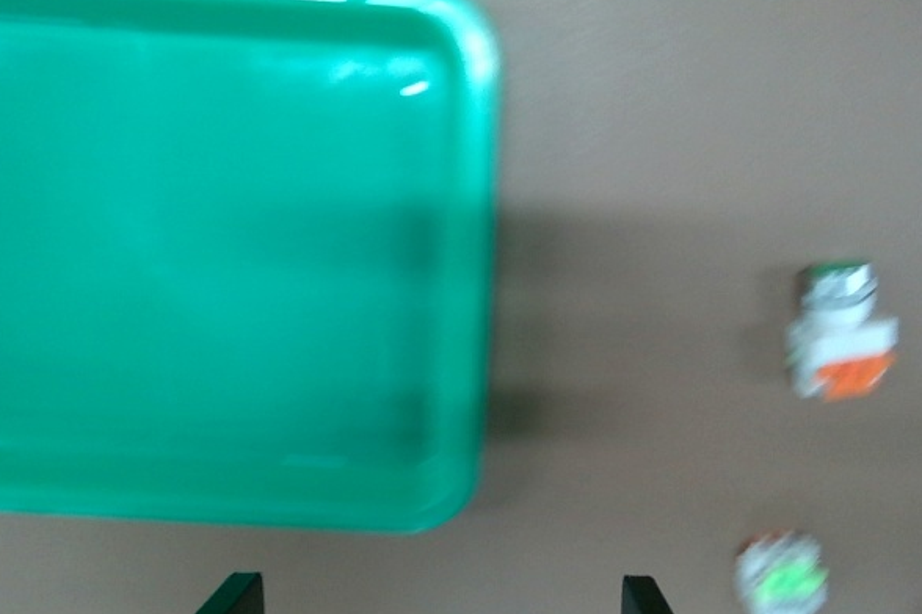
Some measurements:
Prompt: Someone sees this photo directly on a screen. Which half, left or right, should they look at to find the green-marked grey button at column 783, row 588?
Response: right

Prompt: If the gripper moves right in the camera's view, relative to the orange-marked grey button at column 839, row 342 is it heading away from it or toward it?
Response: toward it

